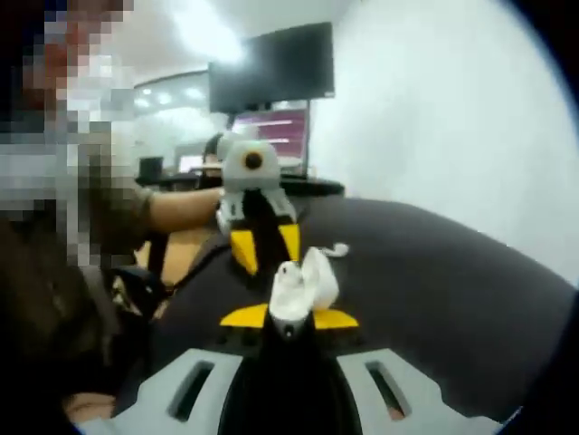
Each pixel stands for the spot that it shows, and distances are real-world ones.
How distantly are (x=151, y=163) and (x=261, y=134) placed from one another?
1.782 metres

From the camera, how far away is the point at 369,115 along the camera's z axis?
94.6 centimetres

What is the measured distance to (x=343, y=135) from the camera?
1.309 metres

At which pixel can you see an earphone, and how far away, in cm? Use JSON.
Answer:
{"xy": [288, 276], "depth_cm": 11.4}

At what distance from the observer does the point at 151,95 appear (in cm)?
202.0

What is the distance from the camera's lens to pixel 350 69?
41.10 inches

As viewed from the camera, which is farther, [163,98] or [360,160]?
[163,98]

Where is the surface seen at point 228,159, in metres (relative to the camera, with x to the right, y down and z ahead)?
(-0.074, -0.073, 0.220)

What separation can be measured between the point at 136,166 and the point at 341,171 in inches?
116.79

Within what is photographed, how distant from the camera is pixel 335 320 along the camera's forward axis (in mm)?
84

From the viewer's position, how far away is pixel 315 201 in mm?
594

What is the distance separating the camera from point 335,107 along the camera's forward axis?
1.385m

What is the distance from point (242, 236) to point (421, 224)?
0.434 meters

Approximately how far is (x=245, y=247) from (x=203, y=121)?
9.498 feet

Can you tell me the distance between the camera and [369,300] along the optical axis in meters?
0.143

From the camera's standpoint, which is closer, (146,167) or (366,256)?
(366,256)

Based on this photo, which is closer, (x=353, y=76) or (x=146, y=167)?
(x=353, y=76)

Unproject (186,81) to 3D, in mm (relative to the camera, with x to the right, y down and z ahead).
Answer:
(-1585, -2141, 2082)
